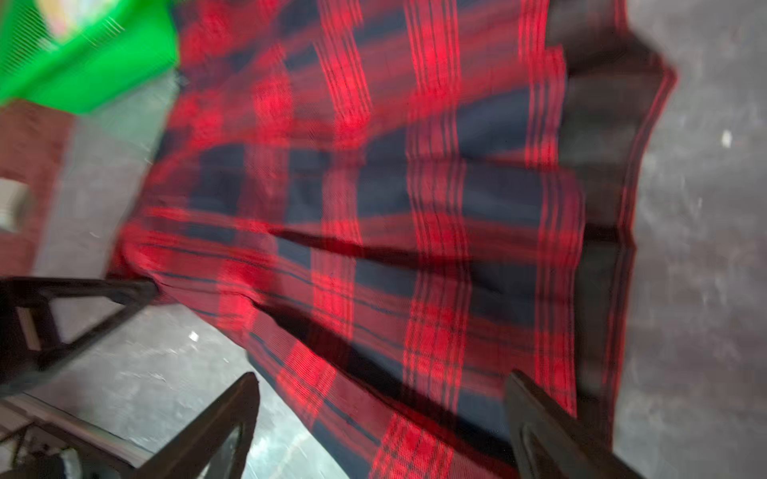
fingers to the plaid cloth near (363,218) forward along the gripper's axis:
0.126 metres
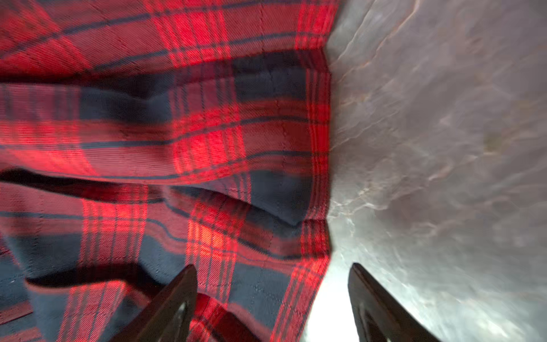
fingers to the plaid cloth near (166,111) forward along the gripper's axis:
0.060 metres
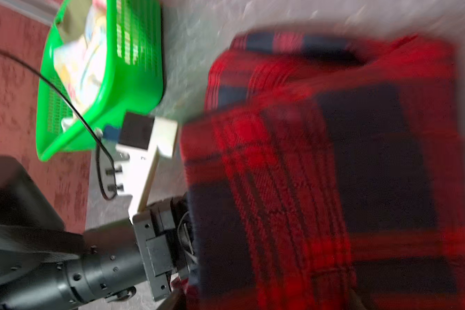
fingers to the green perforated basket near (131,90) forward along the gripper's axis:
0.291 metres
